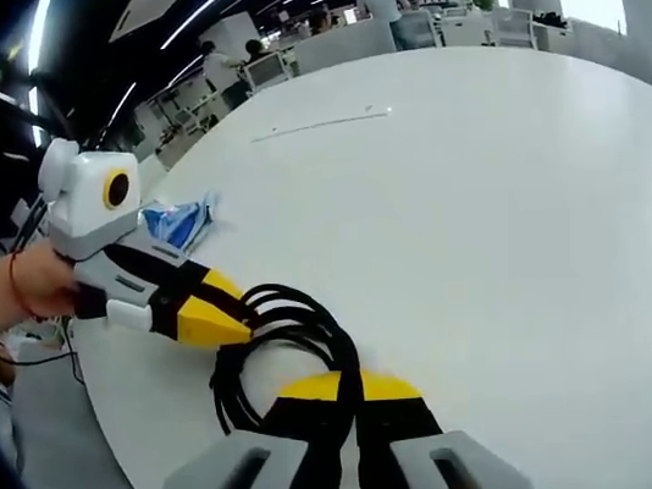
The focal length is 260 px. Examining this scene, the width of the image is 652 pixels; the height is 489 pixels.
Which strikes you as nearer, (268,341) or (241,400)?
(241,400)

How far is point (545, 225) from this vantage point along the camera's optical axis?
0.138 m

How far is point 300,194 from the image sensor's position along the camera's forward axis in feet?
0.905

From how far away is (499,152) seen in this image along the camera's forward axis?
202 mm

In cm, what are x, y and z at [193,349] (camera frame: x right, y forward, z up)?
(-12.1, 19.7, -9.2)

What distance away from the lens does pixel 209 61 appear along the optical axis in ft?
8.636

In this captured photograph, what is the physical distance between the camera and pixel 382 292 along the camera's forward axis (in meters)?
0.164

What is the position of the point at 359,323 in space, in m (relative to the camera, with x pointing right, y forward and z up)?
(0.021, 0.156, -0.049)

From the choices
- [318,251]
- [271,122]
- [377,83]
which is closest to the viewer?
[318,251]

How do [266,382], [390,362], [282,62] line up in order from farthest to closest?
1. [282,62]
2. [266,382]
3. [390,362]

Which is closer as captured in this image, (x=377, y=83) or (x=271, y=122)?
(x=377, y=83)

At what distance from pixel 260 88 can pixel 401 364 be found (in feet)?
10.386

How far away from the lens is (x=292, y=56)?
288.6 cm

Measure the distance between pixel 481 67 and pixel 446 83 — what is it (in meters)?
0.153

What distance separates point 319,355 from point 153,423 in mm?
191

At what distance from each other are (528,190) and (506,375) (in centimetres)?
15.2

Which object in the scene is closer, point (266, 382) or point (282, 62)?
point (266, 382)

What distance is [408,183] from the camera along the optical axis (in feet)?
0.726

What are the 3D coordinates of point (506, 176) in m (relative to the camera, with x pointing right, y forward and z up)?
(0.157, 0.181, 0.062)

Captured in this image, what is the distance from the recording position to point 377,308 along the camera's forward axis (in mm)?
158

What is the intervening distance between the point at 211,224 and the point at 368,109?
29.5cm

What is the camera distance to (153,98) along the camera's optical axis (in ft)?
12.947

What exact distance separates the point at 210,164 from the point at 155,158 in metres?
1.842
